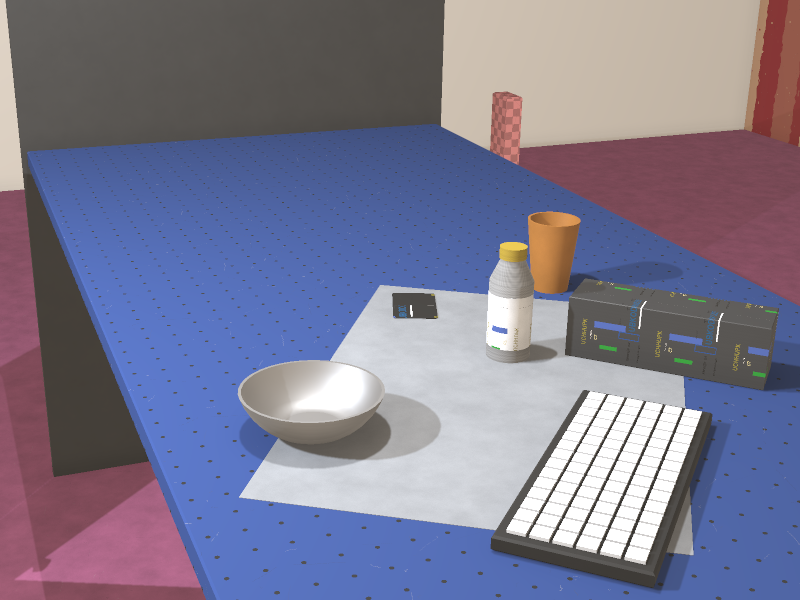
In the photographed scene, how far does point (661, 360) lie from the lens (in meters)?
1.241

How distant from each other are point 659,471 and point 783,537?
0.119 metres

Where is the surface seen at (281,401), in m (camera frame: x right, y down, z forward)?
(-0.117, 0.100, 1.134)

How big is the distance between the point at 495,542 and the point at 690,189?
154.41 inches

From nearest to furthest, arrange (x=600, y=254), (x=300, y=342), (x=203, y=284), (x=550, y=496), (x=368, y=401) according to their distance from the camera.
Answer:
(x=550, y=496)
(x=368, y=401)
(x=300, y=342)
(x=203, y=284)
(x=600, y=254)

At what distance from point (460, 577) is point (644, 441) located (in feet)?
0.872

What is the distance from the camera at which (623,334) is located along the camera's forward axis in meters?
1.249

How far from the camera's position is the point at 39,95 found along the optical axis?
2.109 meters

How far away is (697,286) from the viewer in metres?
1.508

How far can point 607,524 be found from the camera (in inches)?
36.33

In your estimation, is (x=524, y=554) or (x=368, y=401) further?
(x=368, y=401)

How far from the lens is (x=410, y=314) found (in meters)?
1.391

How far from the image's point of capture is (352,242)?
1.657m

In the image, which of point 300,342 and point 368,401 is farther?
point 300,342

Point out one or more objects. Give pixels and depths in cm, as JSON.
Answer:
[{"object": "bottle", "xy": [510, 306], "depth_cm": 123.8}, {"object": "bowl", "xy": [311, 399], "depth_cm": 114.4}]

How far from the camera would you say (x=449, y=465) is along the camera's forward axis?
1044 mm

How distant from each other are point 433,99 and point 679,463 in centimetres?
151.3

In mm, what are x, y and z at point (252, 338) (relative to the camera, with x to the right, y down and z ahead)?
(-169, 44, 1315)
